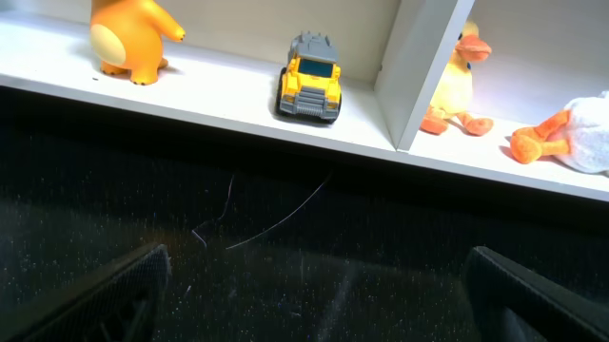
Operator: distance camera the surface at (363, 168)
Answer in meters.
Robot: 0.441
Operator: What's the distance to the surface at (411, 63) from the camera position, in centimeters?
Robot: 30.3
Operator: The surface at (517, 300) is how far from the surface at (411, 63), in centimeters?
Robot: 27.4
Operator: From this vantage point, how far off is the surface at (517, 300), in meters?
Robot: 0.074
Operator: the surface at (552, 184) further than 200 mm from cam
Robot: yep
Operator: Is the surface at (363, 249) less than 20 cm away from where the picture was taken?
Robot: nope
